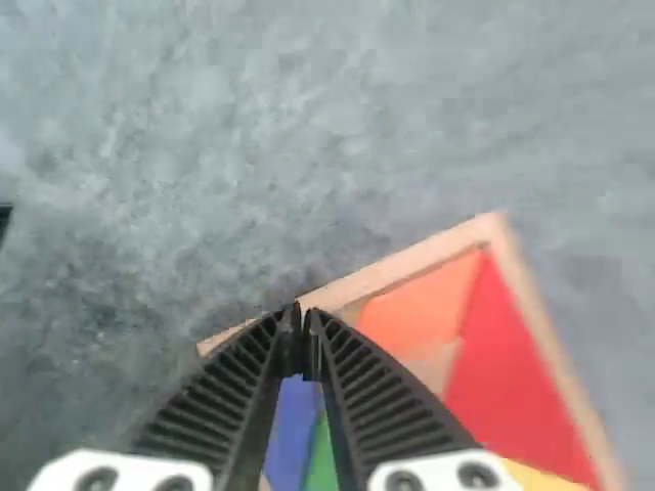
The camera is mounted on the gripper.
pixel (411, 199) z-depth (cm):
18.7
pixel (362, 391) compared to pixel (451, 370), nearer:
pixel (362, 391)
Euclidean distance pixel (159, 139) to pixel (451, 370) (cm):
13.9
